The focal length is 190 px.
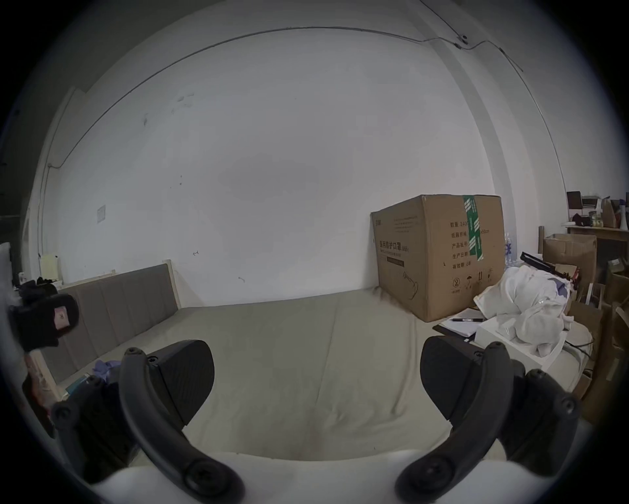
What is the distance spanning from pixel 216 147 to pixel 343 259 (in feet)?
4.030

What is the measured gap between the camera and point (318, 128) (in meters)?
1.121

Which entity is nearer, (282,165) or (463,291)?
(463,291)

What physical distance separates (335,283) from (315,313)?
364 millimetres

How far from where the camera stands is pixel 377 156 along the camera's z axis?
1144 millimetres

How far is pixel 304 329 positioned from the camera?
738 millimetres

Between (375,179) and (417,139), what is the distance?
20.94 inches

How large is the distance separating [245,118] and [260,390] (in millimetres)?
1575

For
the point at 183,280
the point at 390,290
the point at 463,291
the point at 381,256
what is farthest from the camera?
the point at 183,280

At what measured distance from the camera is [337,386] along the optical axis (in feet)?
1.300

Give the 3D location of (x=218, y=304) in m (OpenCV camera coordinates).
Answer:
(-0.696, 0.379, 1.210)

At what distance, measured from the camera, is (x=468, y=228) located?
1.924 feet

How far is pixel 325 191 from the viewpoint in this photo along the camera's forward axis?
45.96 inches

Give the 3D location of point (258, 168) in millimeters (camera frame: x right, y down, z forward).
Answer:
(-375, -562, 1142)

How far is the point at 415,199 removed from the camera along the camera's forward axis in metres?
0.625

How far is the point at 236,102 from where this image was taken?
1081mm

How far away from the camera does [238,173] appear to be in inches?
44.87

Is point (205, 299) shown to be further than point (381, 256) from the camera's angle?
Yes

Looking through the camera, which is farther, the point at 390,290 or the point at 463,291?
the point at 390,290

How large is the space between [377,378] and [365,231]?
94.3 centimetres

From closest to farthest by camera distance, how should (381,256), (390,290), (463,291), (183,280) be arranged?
(463,291), (390,290), (381,256), (183,280)

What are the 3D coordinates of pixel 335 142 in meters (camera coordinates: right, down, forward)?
(0.150, -0.752, 1.134)

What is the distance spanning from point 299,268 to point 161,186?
1305mm
